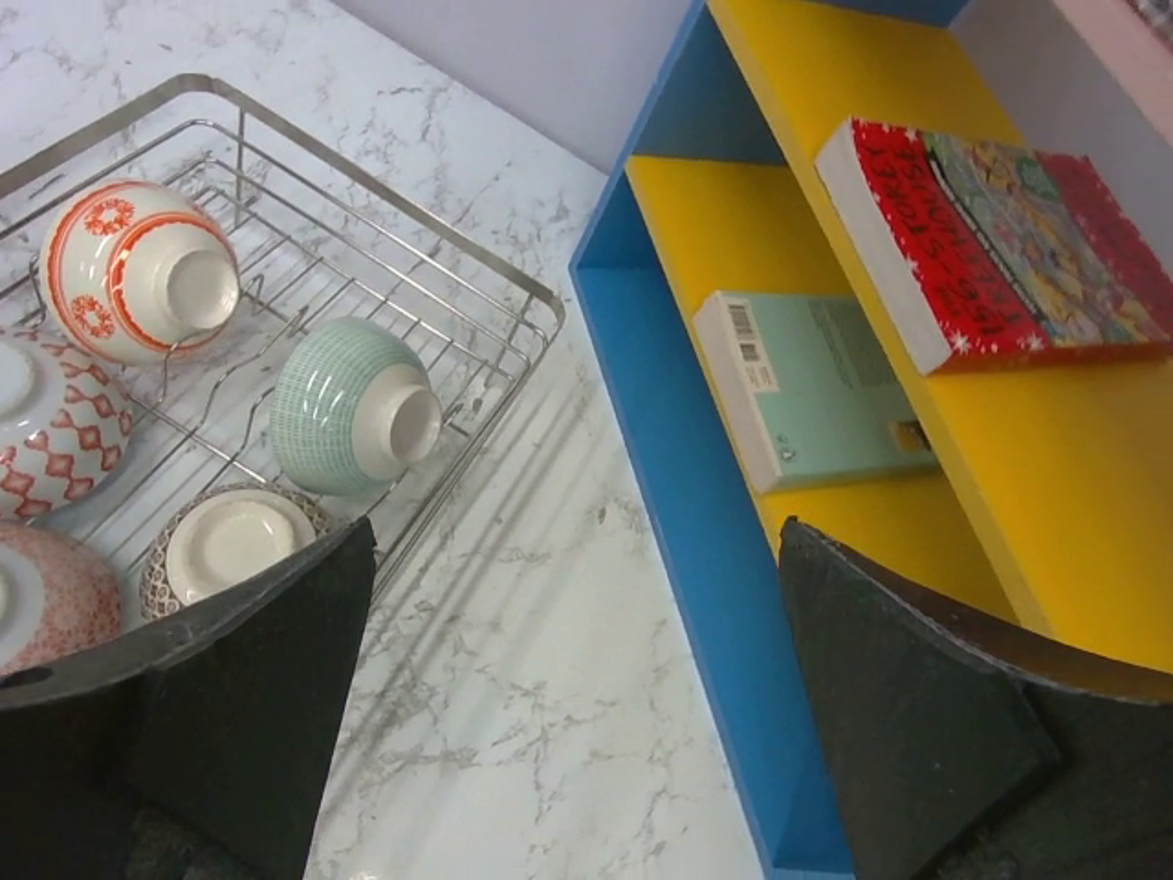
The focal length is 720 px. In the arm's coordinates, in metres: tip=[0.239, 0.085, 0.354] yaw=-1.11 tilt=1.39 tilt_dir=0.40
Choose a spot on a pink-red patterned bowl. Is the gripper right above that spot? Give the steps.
Pink-red patterned bowl: pixel (59, 591)
Going straight down, the gripper lands at: (406, 744)
Gap right in the image ≈ -0.184 m
Gap up in the image ≈ 0.057 m
Image right, in the arm's axes = (cos(yaw), sin(yaw)) = (cos(-1.11), sin(-1.11)) = (0.445, -0.896)
Image up, in the arm's axes = (-sin(yaw), cos(yaw)) = (0.896, 0.445)
Move = gap right × image right + gap up × image up = -0.184 × (0.445, -0.896) + 0.057 × (0.896, 0.445) = (-0.031, 0.190) m
New position = tip + move = (0.239, 0.085) + (-0.031, 0.190) = (0.208, 0.275) m
Distance to move = √((-0.031)² + 0.190²) = 0.193 m
Lined up (within 0.02 m)? 0.193 ≥ 0.02, so no
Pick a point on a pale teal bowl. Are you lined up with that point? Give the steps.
Pale teal bowl: pixel (356, 413)
Going straight down, the gripper lands at: (406, 744)
Gap right in the image ≈ -0.056 m
Gap up in the image ≈ 0.154 m
Image right, in the arm's axes = (cos(yaw), sin(yaw)) = (cos(-1.11), sin(-1.11)) = (0.445, -0.896)
Image up, in the arm's axes = (-sin(yaw), cos(yaw)) = (0.896, 0.445)
Move = gap right × image right + gap up × image up = -0.056 × (0.445, -0.896) + 0.154 × (0.896, 0.445) = (0.113, 0.119) m
New position = tip + move = (0.239, 0.085) + (0.113, 0.119) = (0.352, 0.204) m
Distance to move = √(0.113² + 0.119²) = 0.164 m
Lined up (within 0.02 m)? 0.164 ≥ 0.02, so no
